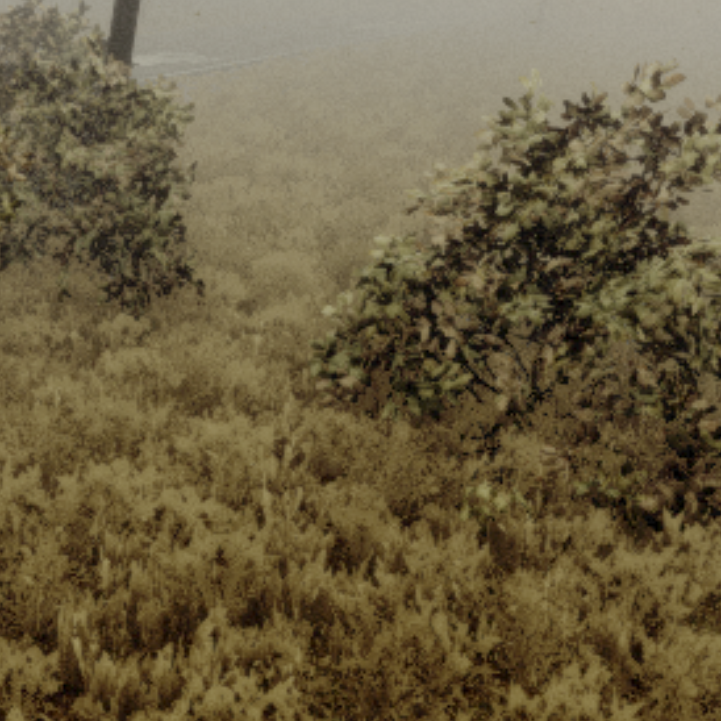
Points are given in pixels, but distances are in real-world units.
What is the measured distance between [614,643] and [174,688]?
2.45 meters

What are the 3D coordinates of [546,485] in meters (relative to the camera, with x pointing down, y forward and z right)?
(0.86, 6.66, 1.28)

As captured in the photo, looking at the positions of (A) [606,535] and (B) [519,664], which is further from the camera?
(A) [606,535]

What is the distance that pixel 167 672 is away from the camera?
14.1ft

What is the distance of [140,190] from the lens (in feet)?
26.3

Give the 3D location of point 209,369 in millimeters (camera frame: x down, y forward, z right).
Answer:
(54, 6803, -1259)

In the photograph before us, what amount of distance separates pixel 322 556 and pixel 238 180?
27.5 ft

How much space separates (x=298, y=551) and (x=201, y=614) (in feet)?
2.56

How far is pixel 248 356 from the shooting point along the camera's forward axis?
760cm

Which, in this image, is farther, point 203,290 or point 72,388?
point 203,290

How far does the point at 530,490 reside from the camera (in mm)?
6342

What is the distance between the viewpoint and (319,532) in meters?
5.49

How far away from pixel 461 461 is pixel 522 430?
510 millimetres

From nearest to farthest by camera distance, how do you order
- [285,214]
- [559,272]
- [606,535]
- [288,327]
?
[606,535]
[559,272]
[288,327]
[285,214]

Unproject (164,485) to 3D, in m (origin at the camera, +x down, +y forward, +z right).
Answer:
(0.77, 5.34, -1.27)

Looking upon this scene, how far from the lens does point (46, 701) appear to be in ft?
14.5

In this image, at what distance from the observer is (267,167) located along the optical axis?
13.3m

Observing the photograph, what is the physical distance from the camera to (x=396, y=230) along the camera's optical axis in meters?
10.6

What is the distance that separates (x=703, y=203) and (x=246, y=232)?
7.81 m

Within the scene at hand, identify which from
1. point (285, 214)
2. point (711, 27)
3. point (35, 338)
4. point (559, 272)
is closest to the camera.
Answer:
point (559, 272)

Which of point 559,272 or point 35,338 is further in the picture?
point 35,338

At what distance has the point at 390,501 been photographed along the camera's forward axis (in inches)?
241

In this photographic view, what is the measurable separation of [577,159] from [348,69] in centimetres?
2049
